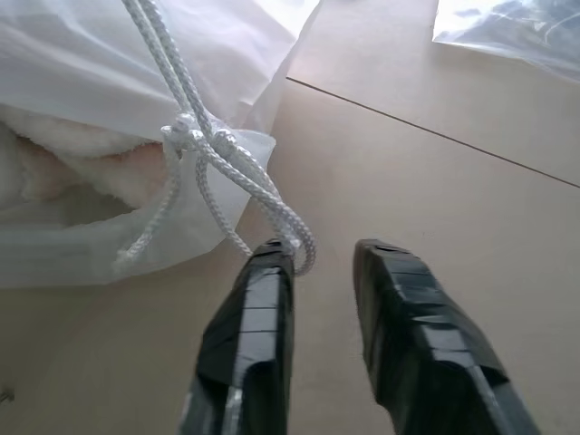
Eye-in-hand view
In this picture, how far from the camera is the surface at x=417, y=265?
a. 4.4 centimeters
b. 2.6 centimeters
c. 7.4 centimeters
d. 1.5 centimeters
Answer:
c
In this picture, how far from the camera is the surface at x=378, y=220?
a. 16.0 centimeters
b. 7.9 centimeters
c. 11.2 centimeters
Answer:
a
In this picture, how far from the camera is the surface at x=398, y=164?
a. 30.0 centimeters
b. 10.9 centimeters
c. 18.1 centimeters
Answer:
c
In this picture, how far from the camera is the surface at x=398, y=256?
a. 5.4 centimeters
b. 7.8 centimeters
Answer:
b
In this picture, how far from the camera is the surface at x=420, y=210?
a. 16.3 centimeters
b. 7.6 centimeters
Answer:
a
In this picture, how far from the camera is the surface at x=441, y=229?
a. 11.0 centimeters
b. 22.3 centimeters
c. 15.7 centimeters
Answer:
c
